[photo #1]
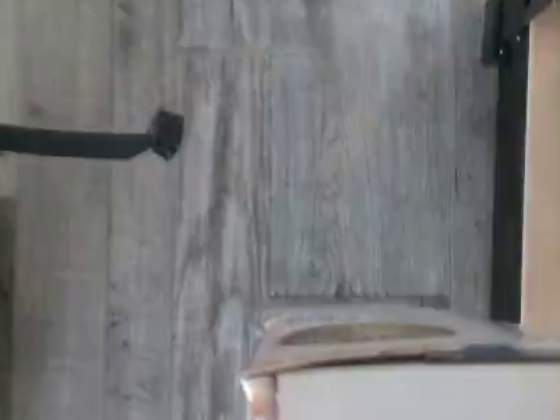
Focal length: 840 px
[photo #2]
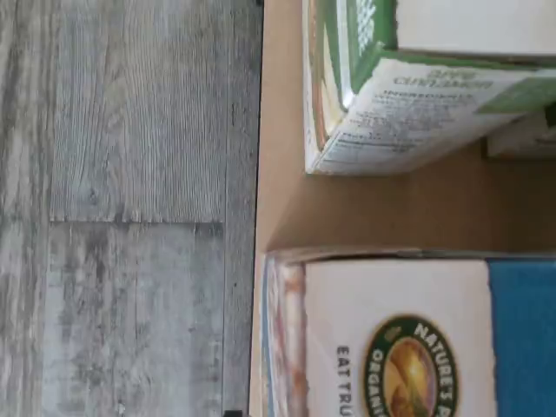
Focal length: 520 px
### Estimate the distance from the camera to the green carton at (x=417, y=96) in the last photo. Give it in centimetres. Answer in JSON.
{"answer_cm": 14.9}

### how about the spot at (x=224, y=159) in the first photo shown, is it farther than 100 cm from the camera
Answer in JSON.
{"answer": false}

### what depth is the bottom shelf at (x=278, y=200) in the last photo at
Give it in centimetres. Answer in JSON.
{"answer_cm": 32.2}

